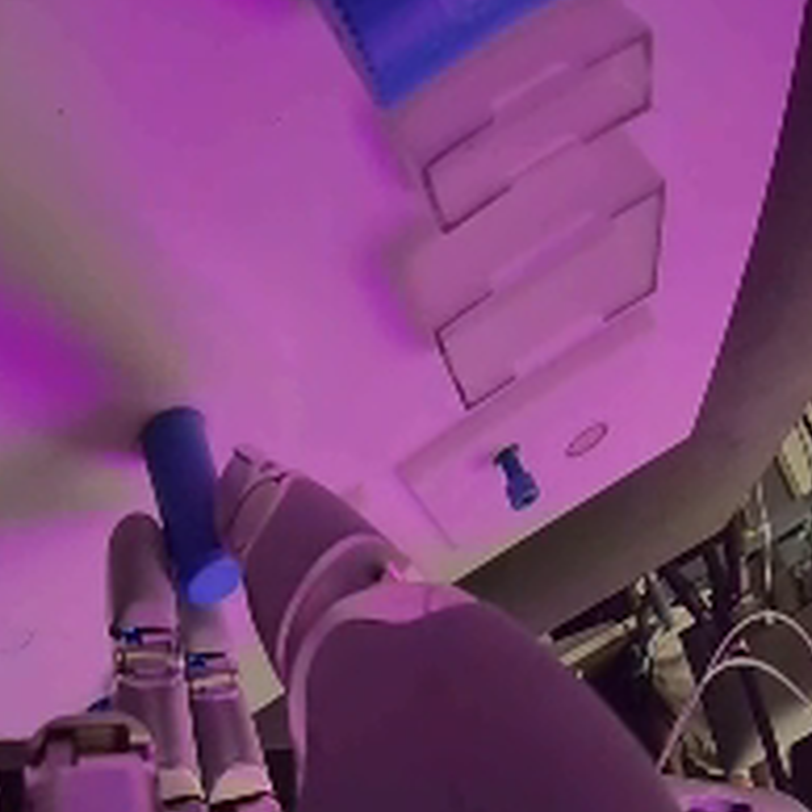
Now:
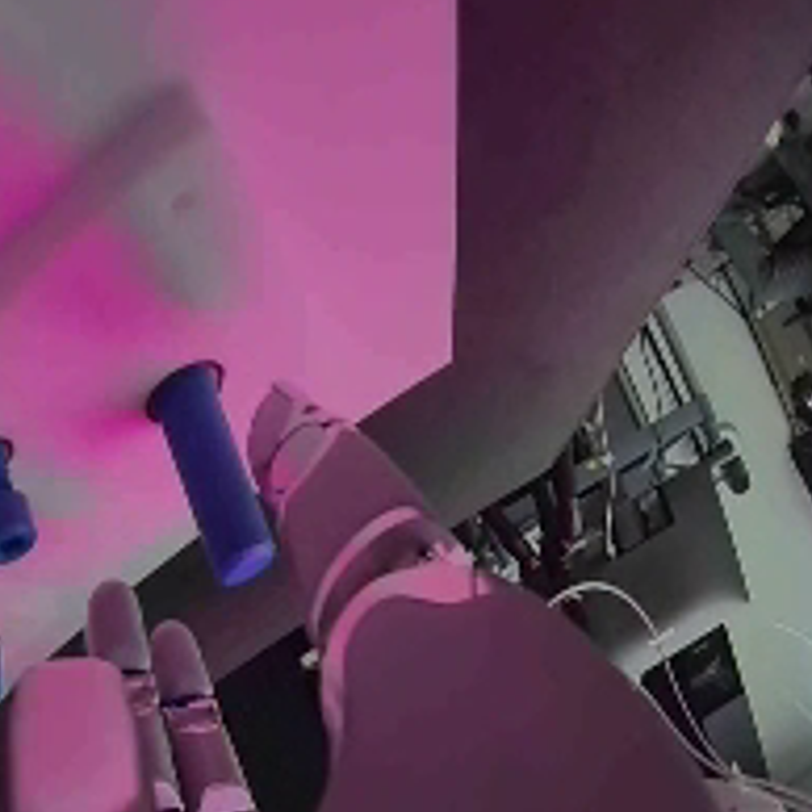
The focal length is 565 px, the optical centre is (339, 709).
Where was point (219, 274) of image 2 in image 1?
[615, 386]
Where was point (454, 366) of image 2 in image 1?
[686, 441]
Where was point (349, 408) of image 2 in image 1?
[626, 465]
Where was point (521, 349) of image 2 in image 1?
[722, 431]
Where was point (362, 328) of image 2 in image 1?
[651, 417]
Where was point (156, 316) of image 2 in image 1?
[589, 402]
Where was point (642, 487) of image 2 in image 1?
[797, 556]
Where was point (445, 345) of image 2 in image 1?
[688, 424]
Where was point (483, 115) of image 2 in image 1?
[731, 311]
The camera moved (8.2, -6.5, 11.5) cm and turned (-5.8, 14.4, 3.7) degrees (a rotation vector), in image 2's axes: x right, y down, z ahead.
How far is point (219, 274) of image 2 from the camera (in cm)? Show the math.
Match in image 1: (615, 386)
Lens distortion: too large to triangulate
Depth ≈ 10.7 cm
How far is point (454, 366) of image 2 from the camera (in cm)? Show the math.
Match in image 1: (686, 441)
Lens distortion: too large to triangulate
Depth ≈ 22.8 cm
